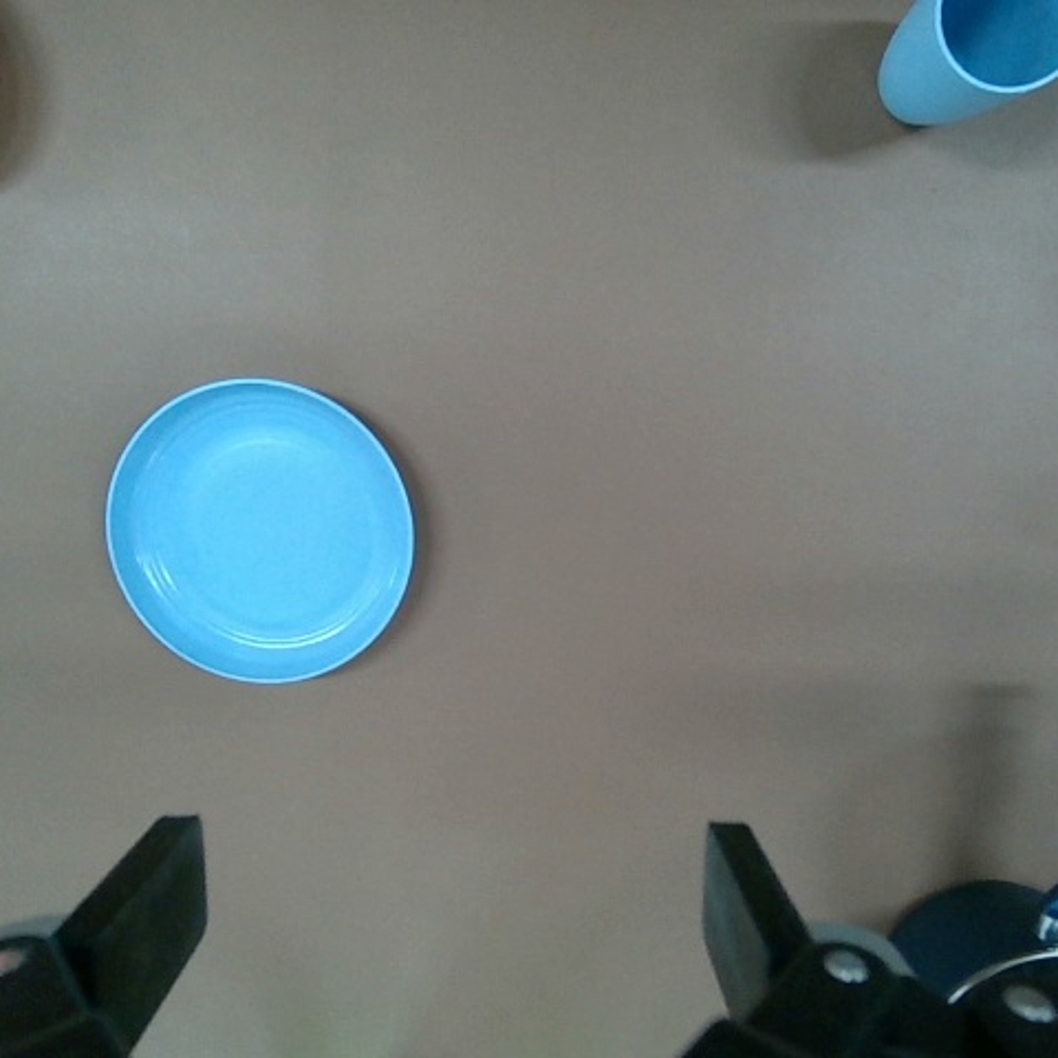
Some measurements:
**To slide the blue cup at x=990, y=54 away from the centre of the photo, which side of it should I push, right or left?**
left

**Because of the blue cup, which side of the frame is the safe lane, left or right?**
left

